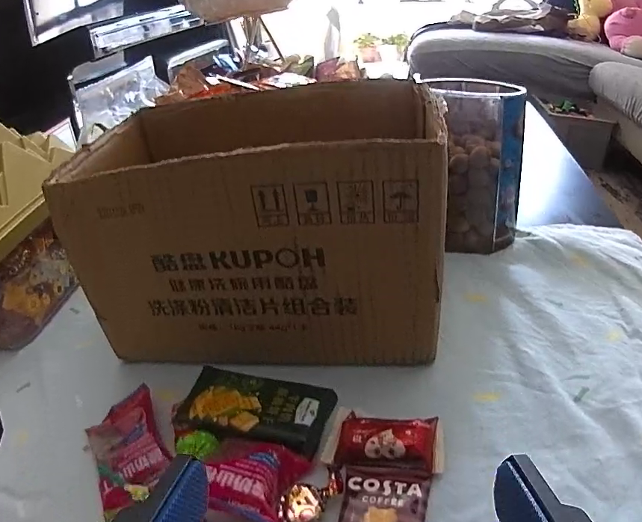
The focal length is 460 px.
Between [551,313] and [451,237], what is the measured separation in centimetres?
11.2

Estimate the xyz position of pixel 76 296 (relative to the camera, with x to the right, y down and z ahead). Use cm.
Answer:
(-23.9, 2.7, 40.5)

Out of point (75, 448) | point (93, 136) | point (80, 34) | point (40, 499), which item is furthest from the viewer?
point (80, 34)

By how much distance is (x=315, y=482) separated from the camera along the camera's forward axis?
0.724 feet

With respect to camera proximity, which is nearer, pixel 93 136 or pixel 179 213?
pixel 179 213

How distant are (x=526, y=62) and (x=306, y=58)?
1331 millimetres

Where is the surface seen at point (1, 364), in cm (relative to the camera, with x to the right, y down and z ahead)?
(-29.0, 8.0, 33.6)

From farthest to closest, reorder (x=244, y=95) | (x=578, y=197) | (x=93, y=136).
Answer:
1. (x=93, y=136)
2. (x=578, y=197)
3. (x=244, y=95)

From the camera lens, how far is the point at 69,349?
1.118 ft

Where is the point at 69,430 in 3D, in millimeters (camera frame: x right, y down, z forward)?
(-176, 109, 268)

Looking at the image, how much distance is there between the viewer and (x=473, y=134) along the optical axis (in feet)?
1.103

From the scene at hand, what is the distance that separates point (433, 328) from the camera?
26.2cm

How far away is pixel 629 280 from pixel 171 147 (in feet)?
1.303

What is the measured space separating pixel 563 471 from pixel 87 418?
0.301 meters

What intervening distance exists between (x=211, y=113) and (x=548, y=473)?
0.341m

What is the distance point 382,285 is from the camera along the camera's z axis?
24.7cm

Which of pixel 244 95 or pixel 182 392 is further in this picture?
pixel 244 95

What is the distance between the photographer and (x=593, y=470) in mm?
198

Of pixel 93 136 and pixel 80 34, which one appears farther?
pixel 80 34

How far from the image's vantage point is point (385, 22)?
12.235 ft

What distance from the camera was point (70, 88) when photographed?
1474 mm

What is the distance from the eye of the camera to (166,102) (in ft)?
1.864

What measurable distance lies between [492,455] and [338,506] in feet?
0.287
